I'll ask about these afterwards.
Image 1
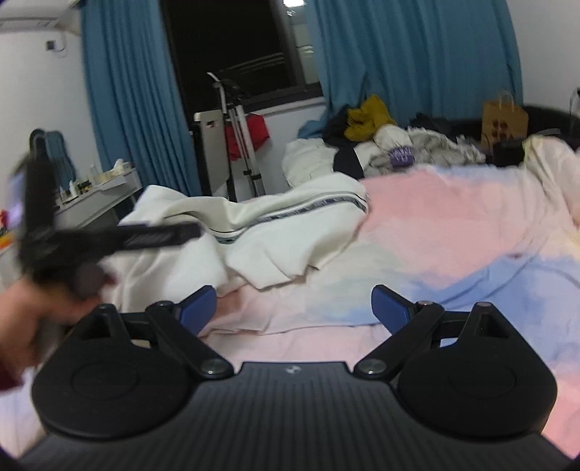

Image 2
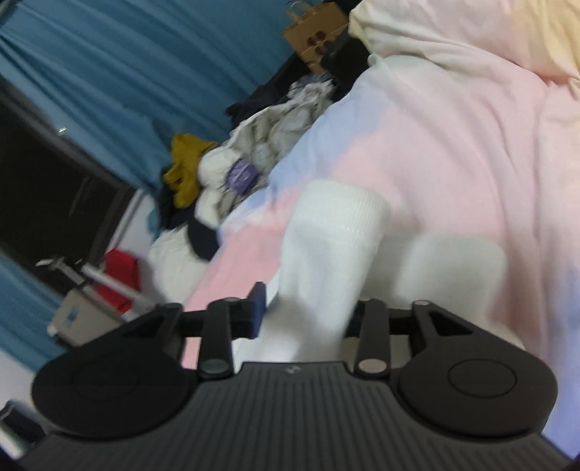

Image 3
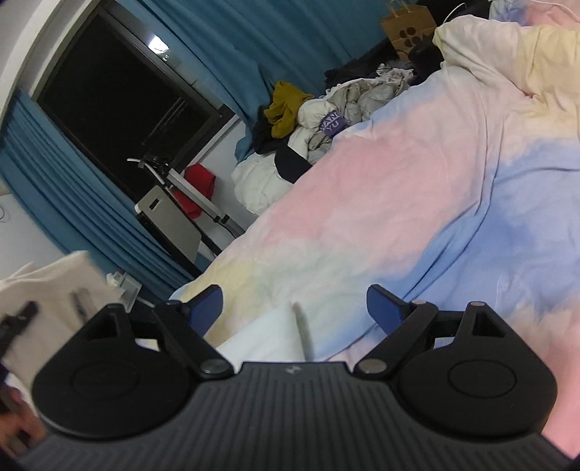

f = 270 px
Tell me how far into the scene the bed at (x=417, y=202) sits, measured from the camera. 0.34 meters
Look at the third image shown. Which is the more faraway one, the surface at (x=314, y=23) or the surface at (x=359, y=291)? The surface at (x=314, y=23)
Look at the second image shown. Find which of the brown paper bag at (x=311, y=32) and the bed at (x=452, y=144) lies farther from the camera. The brown paper bag
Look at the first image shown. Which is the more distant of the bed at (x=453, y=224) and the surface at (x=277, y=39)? The surface at (x=277, y=39)
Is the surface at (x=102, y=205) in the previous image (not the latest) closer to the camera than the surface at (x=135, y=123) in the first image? Yes
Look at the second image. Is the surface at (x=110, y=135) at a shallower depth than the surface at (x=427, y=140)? No
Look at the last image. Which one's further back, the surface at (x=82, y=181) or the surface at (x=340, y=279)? The surface at (x=82, y=181)
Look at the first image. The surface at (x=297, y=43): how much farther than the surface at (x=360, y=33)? 0.29 meters
